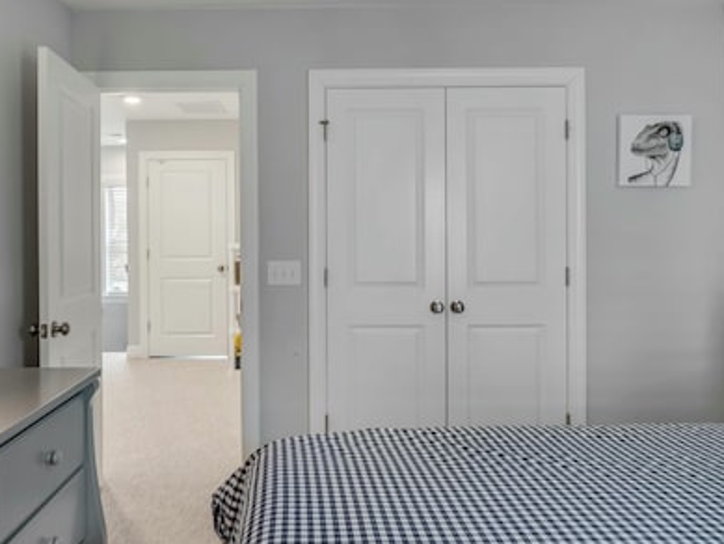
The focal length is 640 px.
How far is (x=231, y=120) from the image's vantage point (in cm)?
604

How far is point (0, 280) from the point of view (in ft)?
7.70

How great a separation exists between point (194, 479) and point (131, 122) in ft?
13.2

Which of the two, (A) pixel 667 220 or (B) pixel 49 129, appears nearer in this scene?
(B) pixel 49 129

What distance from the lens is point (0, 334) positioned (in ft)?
7.68

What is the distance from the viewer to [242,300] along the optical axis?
10.2 feet

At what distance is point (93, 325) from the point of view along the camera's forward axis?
287 cm

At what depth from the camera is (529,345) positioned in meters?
3.24

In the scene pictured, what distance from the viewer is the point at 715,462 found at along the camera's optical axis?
1781 mm

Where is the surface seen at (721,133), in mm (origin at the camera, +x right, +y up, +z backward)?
(1732, 682, -3212)

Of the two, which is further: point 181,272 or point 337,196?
point 181,272

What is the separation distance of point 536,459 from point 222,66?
228 cm

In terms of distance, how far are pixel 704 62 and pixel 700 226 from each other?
2.61 feet

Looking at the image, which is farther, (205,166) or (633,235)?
(205,166)

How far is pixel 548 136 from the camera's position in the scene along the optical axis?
317 centimetres

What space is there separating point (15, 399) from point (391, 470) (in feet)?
3.17

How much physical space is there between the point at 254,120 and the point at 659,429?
2.12 meters

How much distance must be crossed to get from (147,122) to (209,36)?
3.29 m

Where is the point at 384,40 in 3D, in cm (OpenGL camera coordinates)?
(11, 115, -309)

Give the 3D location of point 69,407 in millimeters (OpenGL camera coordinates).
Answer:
(-800, -367, -1702)

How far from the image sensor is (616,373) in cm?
329

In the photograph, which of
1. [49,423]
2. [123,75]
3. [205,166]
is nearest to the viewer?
[49,423]

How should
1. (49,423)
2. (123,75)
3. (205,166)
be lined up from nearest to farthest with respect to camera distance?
(49,423) → (123,75) → (205,166)
